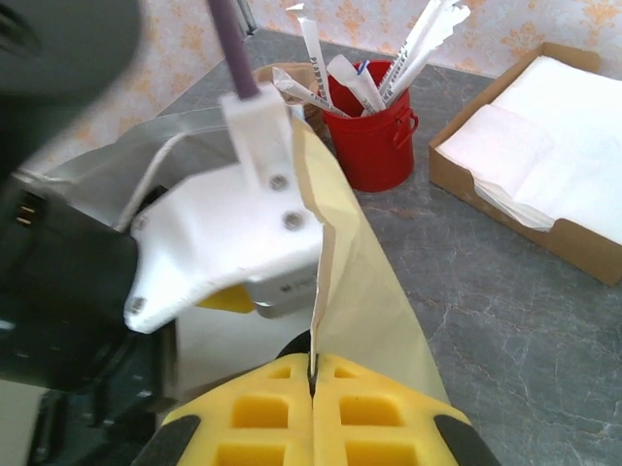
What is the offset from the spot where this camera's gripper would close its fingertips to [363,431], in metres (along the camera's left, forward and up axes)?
(-0.007, -0.033, 0.003)

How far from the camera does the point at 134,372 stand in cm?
12.1

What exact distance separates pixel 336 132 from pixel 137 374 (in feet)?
1.072

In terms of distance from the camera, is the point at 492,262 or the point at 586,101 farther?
the point at 586,101

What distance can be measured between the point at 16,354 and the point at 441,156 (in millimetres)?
374

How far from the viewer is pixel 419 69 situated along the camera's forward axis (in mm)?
341

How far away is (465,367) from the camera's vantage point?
0.326 metres

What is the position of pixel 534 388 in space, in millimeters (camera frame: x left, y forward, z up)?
(-177, 304, -128)

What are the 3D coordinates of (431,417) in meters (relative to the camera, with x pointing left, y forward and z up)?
(-0.020, 0.063, -0.031)

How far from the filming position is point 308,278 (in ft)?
0.430

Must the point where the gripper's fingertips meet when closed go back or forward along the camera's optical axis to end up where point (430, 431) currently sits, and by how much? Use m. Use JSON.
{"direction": "back", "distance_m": 0.034}

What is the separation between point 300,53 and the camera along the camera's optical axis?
26.75 inches

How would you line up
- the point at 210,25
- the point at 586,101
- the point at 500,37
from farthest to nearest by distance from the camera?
the point at 210,25 > the point at 500,37 > the point at 586,101

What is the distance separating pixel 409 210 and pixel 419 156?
0.270 ft

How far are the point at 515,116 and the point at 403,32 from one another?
0.265 metres

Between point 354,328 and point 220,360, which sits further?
point 220,360

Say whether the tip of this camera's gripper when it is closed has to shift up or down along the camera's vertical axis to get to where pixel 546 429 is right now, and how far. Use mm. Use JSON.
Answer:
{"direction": "down", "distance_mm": 117}

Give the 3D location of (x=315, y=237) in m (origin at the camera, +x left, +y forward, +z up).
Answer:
(0.000, 0.117, -0.002)

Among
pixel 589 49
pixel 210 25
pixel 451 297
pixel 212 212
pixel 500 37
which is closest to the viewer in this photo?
pixel 212 212

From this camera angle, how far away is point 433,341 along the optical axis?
0.345 metres

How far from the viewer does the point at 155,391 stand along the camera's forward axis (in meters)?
0.115

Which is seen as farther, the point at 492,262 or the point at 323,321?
the point at 492,262

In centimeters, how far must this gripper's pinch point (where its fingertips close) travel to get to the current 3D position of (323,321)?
1.3

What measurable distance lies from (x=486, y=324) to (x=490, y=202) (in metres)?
0.119

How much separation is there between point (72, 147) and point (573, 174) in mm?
766

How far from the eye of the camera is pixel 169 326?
13.3cm

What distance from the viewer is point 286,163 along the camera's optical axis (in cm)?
13.1
